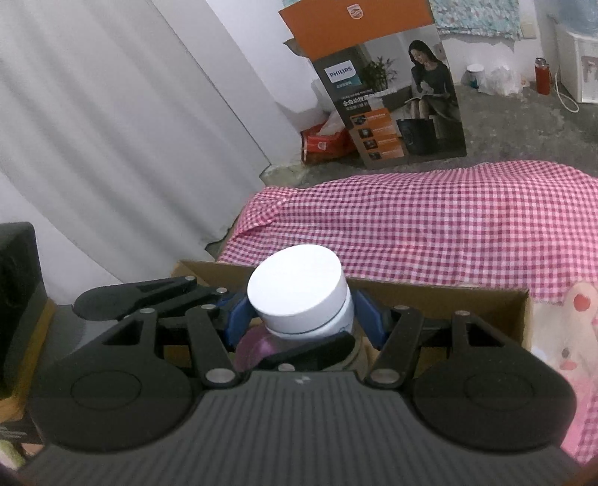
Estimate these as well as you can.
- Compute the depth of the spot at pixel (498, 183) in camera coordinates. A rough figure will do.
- 0.28 meters.
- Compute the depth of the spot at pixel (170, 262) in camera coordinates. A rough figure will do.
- 1.15 meters.
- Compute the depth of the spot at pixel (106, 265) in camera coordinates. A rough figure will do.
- 0.92 meters.
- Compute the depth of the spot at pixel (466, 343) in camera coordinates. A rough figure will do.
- 0.07 meters.
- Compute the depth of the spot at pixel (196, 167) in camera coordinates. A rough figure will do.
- 1.19 meters.
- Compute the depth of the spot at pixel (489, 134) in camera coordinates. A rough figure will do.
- 1.01 meters.
